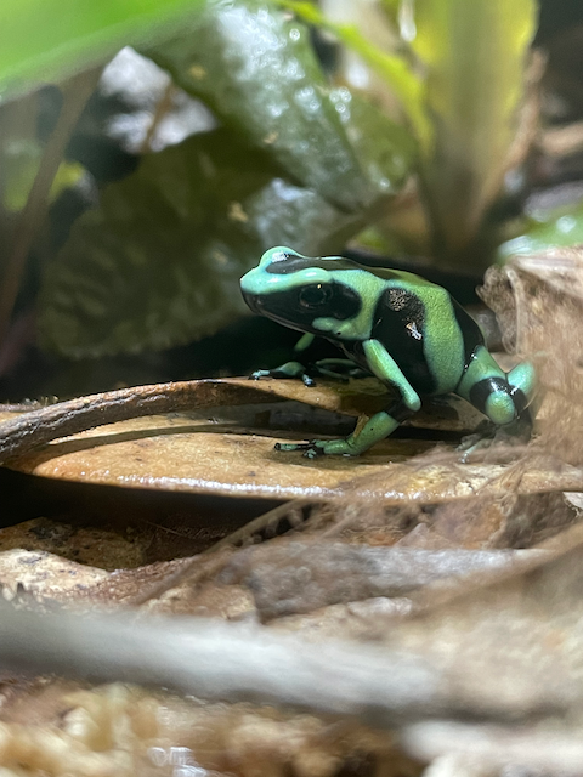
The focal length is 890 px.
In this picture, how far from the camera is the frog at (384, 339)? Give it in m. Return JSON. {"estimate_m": 0.101}
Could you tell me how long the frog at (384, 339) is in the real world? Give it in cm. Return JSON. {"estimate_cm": 3.5}
